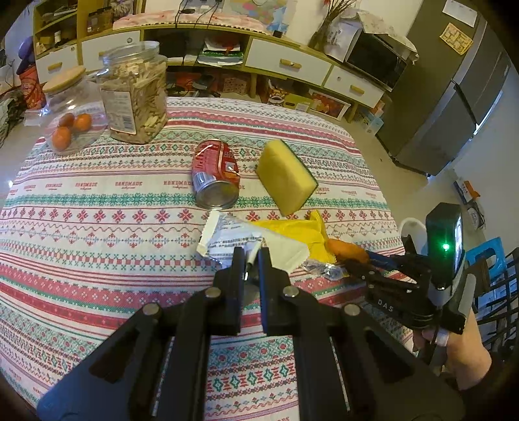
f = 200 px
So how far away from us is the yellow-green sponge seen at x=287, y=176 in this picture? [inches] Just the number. 9.1
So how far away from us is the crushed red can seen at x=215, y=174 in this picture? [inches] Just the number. 8.7
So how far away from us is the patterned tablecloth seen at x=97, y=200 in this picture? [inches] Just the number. 7.9
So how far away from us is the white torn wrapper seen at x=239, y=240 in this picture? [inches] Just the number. 5.8
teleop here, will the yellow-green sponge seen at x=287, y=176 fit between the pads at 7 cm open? No
